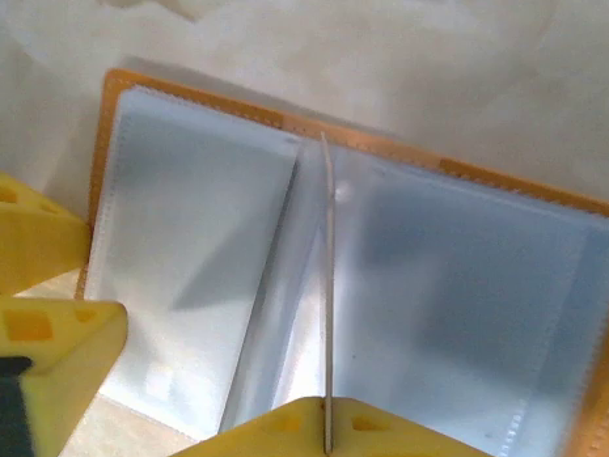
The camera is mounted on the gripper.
The surface at 227,411 sits 149 mm from the camera.
Of the surface at 215,254 and the surface at 59,104, the camera is farther from the surface at 59,104.
The distance from the camera to the surface at 122,47 is 160 mm.
The vector from the surface at 227,411 to the surface at 122,47 has a length of 115 mm.
When the surface at 18,68 and the surface at 566,89 are compared by camera distance, the farther is the surface at 18,68.
The segment joining the surface at 215,254 and the surface at 510,426 has a length of 90 mm.
